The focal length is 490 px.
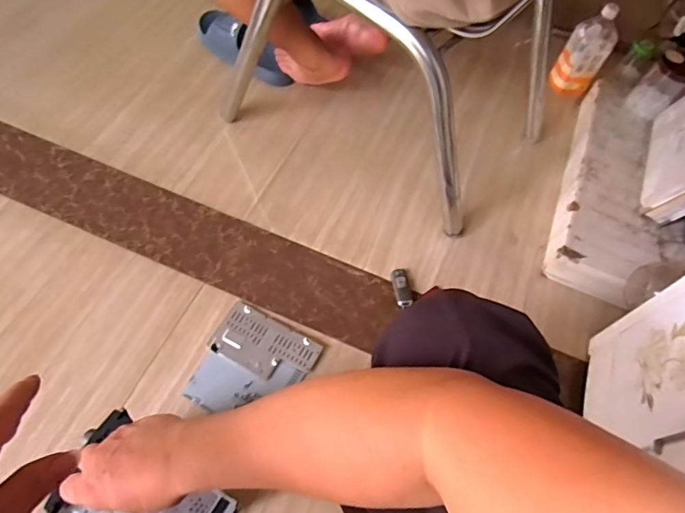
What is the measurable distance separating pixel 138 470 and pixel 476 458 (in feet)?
0.957

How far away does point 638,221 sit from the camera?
96.5 centimetres

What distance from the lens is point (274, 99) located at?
1.159m

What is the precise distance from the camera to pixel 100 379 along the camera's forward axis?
30.92 inches

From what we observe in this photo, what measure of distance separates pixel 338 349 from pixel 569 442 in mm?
627

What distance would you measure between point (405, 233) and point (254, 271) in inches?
12.26

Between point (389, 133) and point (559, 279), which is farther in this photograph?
point (389, 133)

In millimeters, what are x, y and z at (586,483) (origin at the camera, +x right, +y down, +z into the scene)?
(103, 96, 208)

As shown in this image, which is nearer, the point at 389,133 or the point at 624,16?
the point at 389,133

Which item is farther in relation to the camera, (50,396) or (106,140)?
(106,140)

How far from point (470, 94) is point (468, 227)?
414 millimetres

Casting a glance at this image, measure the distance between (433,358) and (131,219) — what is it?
2.539ft

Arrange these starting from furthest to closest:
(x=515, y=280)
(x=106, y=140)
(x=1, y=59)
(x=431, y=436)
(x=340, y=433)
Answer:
(x=1, y=59), (x=106, y=140), (x=515, y=280), (x=340, y=433), (x=431, y=436)

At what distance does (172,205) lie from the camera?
0.996 m

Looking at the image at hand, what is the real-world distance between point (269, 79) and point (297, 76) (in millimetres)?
69

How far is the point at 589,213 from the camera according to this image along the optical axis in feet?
3.120

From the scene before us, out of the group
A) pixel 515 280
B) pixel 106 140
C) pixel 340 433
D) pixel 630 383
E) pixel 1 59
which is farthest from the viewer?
pixel 1 59

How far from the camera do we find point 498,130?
1204 millimetres

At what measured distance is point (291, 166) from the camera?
1.064 meters

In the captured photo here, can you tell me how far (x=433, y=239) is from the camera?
0.995m

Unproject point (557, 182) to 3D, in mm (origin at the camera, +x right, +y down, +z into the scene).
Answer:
(479, -164, 1093)

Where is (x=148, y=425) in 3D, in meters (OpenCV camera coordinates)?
(-0.175, 0.152, 0.441)

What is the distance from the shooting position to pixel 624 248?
0.937 meters
